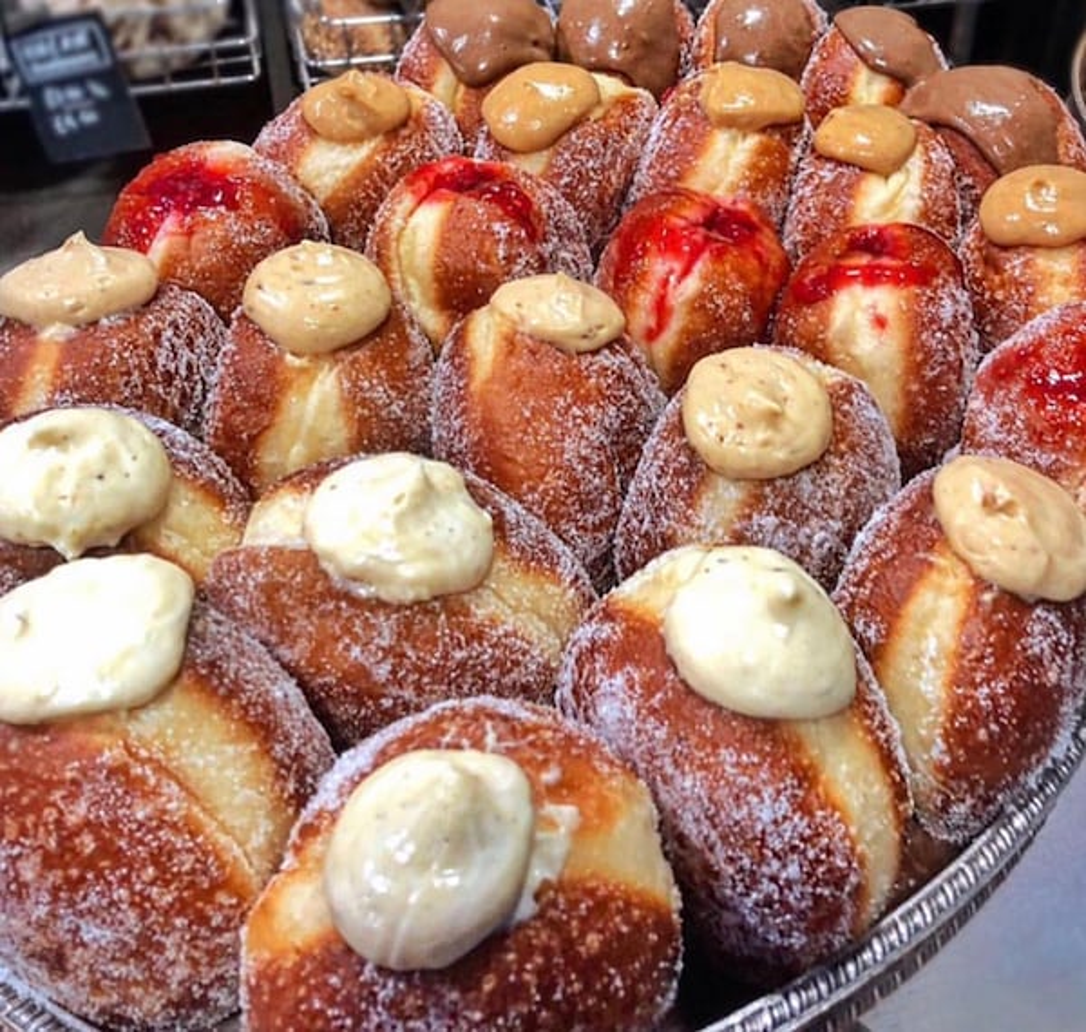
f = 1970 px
- Camera distance of the doughnut at (495,958)? A rough figure will do.
- Estimated at 438 millimeters.
- Depth reading at the chocolate topping at (990,113)? A rough figure will do.
- Roughly 694 millimeters.
- Could you estimate how much farther the spot at (614,473) is from the camera than the spot at (869,842)? A rough figure will do.
- 104 millimeters, approximately.
- Could you figure out which of the spot at (513,114) and the cream topping swirl at (438,857) is farther away?
- The spot at (513,114), it's more distant.
- Let me know whether the spot at (400,111) is farther from the camera than 1000 millimeters.
- no
- Distance between the doughnut at (495,958) and the cream topping swirl at (438,857) please
A rough figure will do.
- Roughly 29 millimeters.
